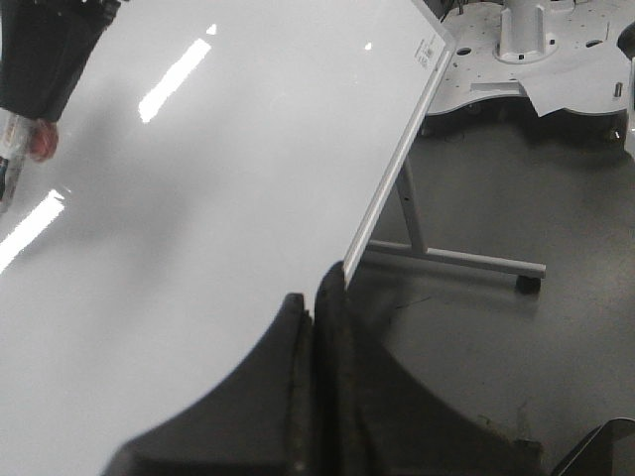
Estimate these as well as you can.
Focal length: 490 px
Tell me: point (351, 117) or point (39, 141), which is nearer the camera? Point (39, 141)
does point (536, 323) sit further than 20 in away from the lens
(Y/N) Y
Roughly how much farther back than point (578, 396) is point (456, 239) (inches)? 14.1 in
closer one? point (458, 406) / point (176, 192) Point (176, 192)
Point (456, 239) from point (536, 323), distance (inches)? 12.5 in
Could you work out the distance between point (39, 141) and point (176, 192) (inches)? 4.3 in
